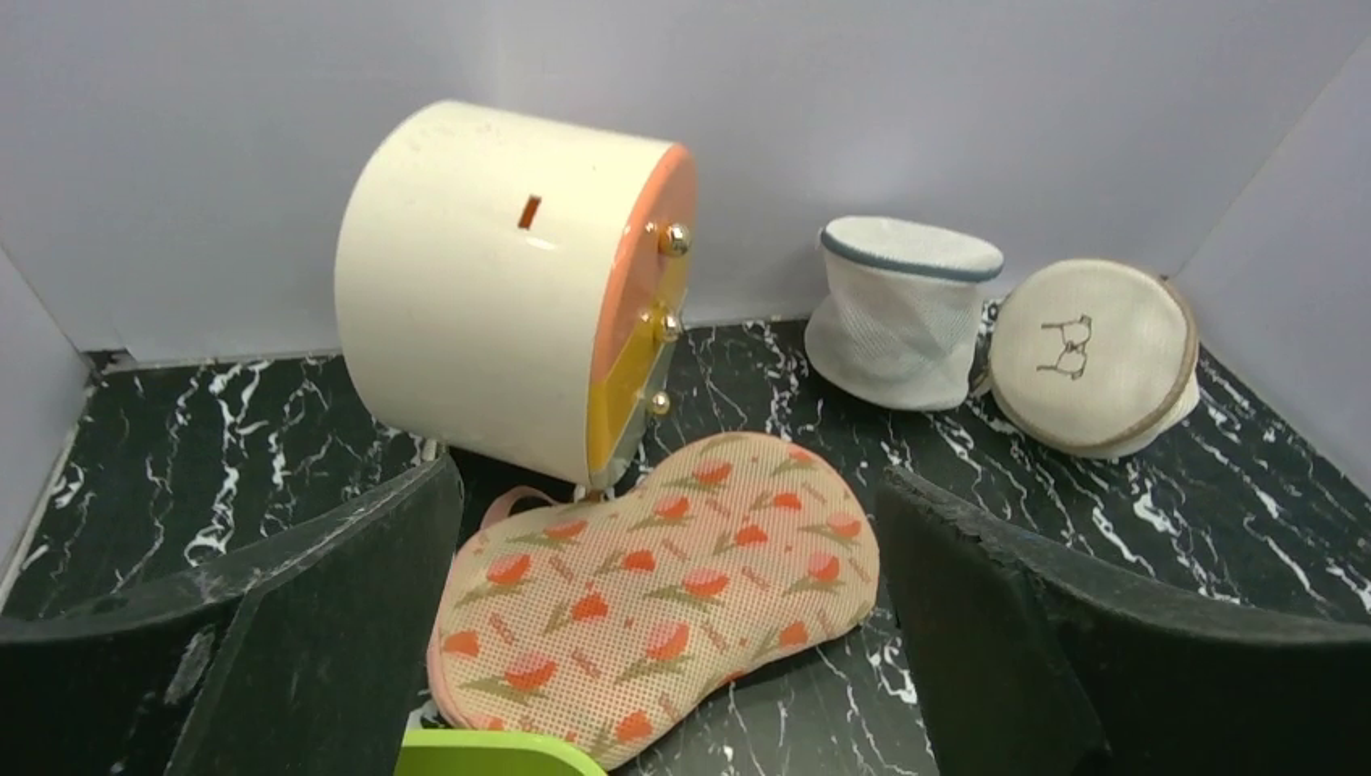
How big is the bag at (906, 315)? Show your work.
Physical size ≈ 12.8 cm
Edge pixels: (828, 296), (977, 333)
Apparent size = sqrt((977 - 828)^2 + (333 - 296)^2) = 154 px
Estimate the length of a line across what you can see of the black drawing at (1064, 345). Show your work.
Physical size ≈ 4.5 cm
Edge pixels: (1062, 373), (1066, 322)
Apparent size = sqrt((1066 - 1062)^2 + (373 - 322)^2) = 51 px
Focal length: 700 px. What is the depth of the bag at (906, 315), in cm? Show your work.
Depth = focal length * physical size / apparent size = 700 * 12.8 / 154 = 58.2 cm
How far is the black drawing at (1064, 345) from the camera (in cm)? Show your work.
Depth = focal length * physical size / apparent size = 700 * 4.5 / 51 = 61.8 cm
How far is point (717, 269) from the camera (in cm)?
70.4
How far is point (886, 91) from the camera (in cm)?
61.3
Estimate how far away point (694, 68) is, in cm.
56.1
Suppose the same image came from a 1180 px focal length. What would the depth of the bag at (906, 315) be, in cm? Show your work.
Depth = focal length * physical size / apparent size = 1180 * 12.8 / 154 = 98.1 cm
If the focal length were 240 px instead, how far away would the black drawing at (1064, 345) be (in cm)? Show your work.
Depth = focal length * physical size / apparent size = 240 * 4.5 / 51 = 21.2 cm
